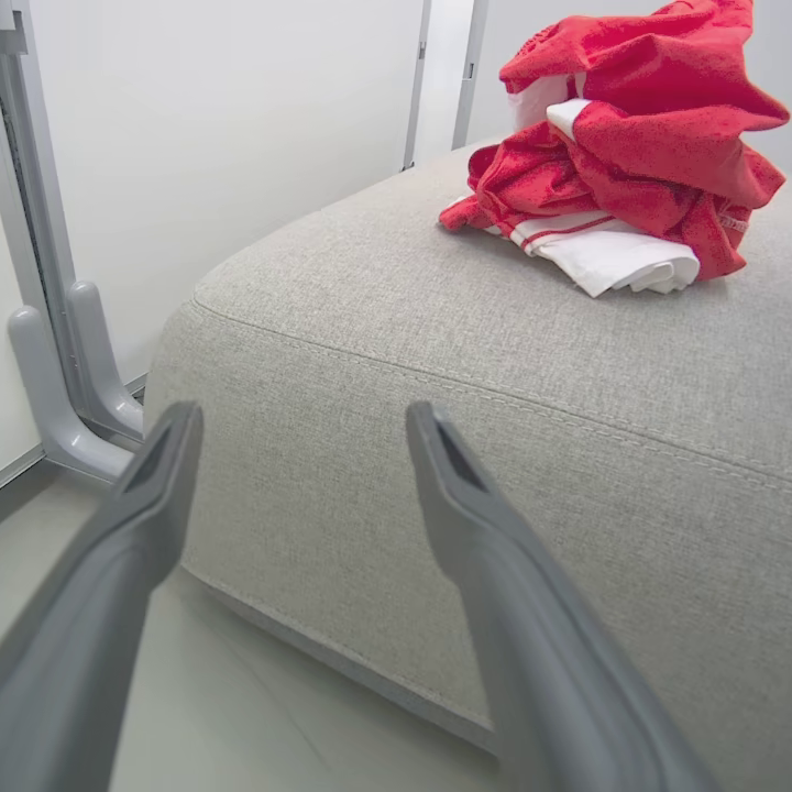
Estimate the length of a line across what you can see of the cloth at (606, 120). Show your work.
Real size: about 16.9 cm
Edge pixels: (501, 76), (775, 191)
Size in the image = sqrt((775 - 501)^2 + (191 - 76)^2) = 297 px
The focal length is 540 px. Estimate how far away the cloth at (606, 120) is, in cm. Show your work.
Depth = focal length * real size / size in the image = 540 * 16.9 / 297 = 30.7 cm
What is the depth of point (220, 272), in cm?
39.5
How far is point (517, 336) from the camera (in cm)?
28.4
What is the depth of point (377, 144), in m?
1.23
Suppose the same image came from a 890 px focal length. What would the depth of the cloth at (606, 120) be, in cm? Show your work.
Depth = focal length * real size / size in the image = 890 * 16.9 / 297 = 50.6 cm
